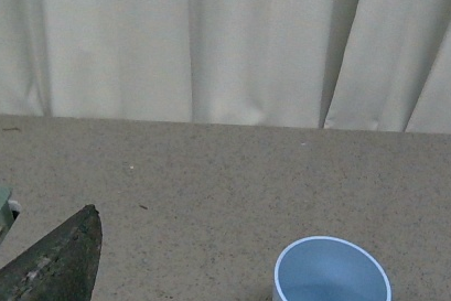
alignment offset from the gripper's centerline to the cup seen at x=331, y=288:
right 6.2 centimeters; down 20.9 centimeters
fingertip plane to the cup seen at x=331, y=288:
16.5 centimeters
